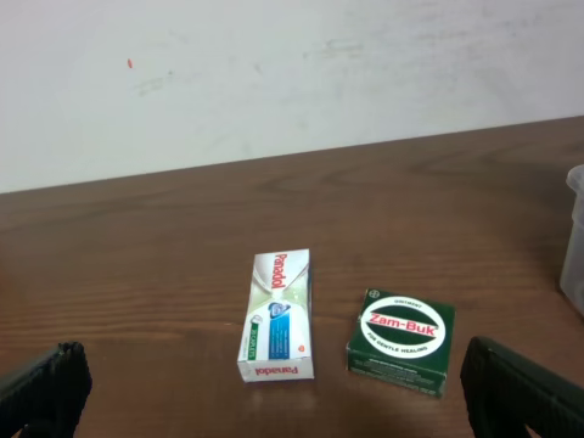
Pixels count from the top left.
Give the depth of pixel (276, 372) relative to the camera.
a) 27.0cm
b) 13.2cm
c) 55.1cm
a

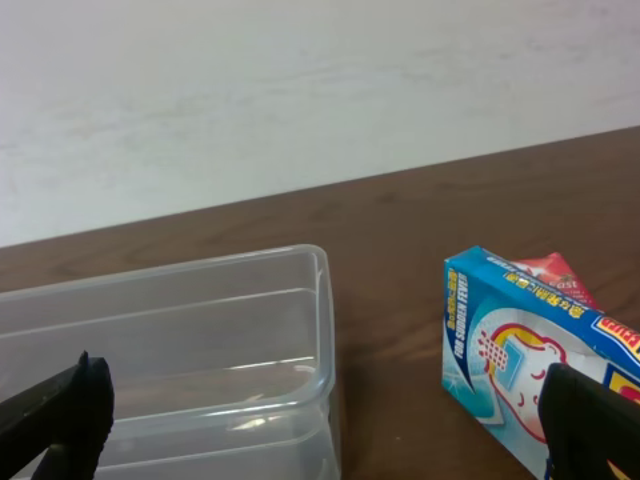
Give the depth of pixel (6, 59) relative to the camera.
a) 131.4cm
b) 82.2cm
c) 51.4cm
c

